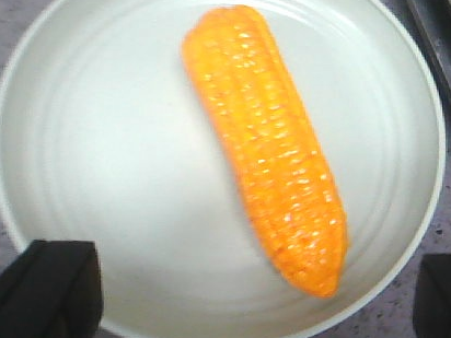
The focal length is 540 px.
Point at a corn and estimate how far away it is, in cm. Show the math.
Position in the image: (267, 148)
Edges: (212, 10), (332, 295)
Apparent size = √((332 - 212)² + (295 - 10)²) = 309 px
Real size ≈ 13.5 cm
Depth = focal length · real size / apparent size = 540 · 13.5 / 309 = 23.6 cm
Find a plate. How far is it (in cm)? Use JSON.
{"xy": [76, 143], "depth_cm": 24.8}
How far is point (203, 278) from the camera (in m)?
0.231
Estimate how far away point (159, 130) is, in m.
0.256
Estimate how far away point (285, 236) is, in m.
0.213
